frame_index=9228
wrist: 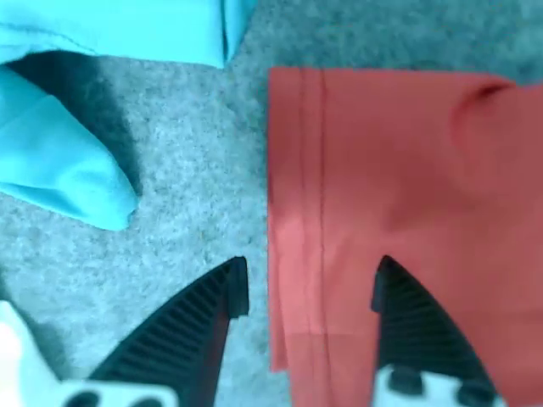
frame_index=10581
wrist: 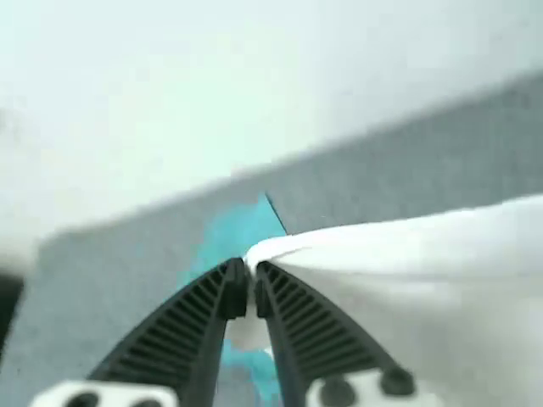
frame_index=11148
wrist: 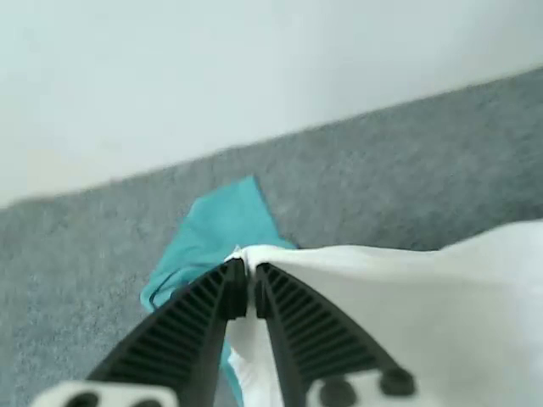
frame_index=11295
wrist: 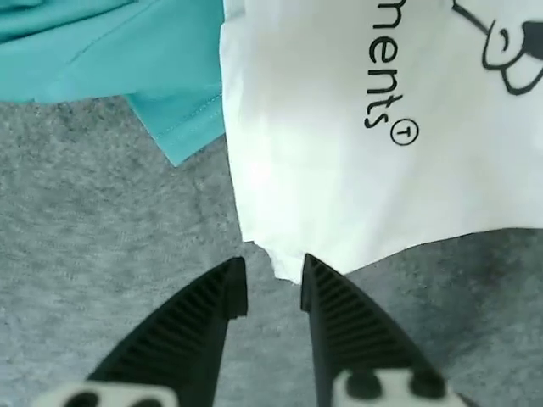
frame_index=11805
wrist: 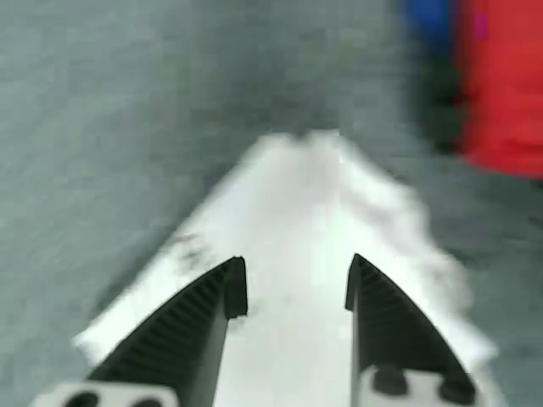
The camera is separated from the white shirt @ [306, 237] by 17.1 cm.
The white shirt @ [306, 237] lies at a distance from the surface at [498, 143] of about 8.1 cm.
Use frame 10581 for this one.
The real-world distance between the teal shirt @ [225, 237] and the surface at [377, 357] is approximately 39.1 cm.
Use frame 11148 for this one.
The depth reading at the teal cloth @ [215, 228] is 42.5 cm.
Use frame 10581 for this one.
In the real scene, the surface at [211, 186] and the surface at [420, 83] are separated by 30.8 cm, point to point.
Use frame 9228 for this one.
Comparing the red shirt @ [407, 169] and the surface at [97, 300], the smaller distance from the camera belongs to the red shirt @ [407, 169].
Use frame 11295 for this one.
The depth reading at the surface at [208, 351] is 9.5 cm.
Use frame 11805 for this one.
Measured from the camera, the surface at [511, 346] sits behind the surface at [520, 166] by 5.9 cm.
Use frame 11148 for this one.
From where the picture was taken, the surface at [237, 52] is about 41.6 cm away.
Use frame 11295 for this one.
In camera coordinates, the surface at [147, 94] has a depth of 18.7 cm.
